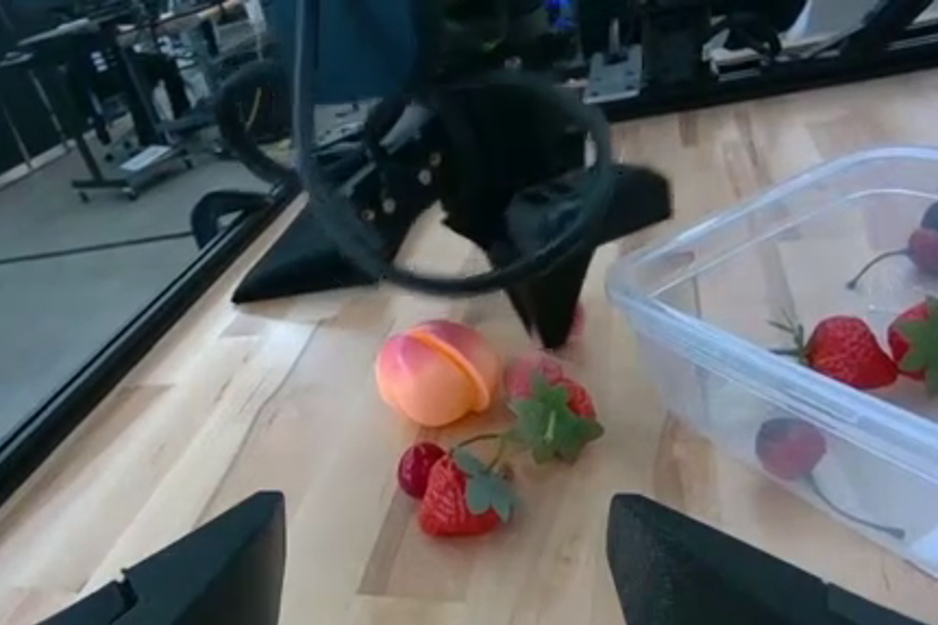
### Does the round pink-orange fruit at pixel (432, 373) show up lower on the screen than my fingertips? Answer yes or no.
No.

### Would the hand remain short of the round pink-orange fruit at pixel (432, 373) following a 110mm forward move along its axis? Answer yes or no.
Yes.

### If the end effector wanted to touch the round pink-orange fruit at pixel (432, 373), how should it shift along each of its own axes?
11mm to the right; 47mm down; 221mm forward.

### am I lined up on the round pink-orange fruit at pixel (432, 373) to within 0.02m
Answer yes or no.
No.

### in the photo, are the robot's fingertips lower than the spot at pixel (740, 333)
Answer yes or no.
Yes.

